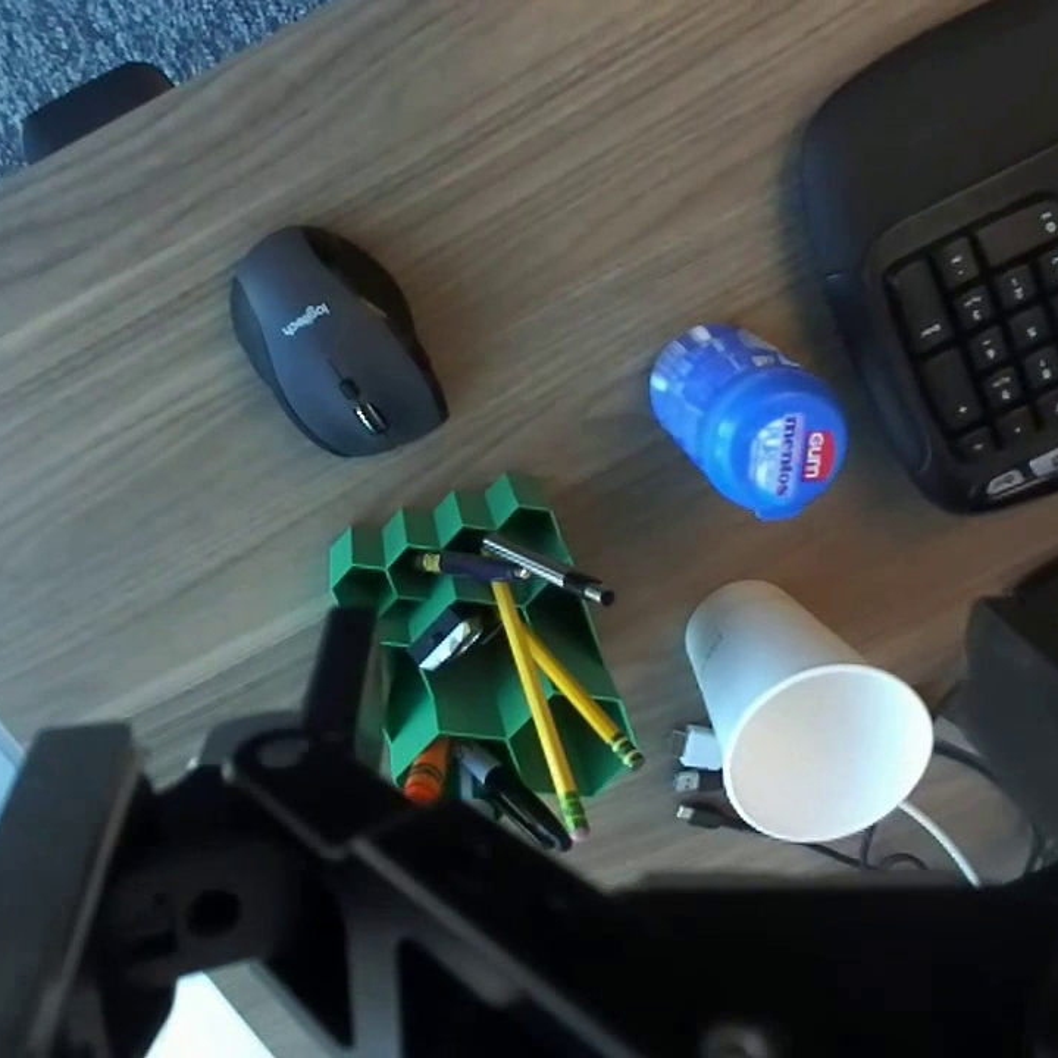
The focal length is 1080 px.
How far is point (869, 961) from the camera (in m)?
0.086
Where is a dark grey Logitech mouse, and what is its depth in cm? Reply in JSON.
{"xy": [338, 341], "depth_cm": 43.0}
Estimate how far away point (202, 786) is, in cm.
11.6
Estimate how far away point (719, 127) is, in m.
0.449
